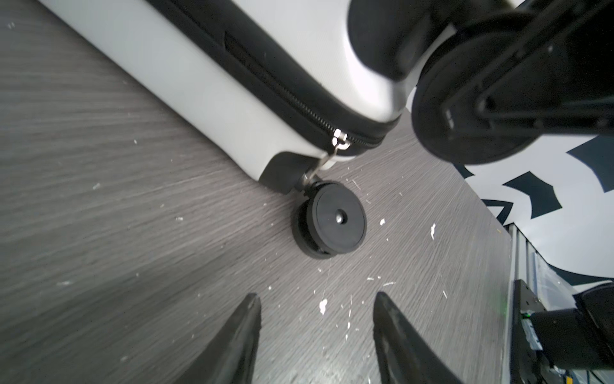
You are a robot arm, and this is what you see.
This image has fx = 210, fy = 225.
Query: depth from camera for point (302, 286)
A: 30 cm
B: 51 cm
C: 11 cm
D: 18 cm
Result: D: 18 cm
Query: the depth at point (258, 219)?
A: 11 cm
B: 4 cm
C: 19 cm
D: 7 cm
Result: C: 19 cm
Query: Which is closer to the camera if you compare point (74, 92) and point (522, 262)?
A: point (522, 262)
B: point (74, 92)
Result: B: point (74, 92)
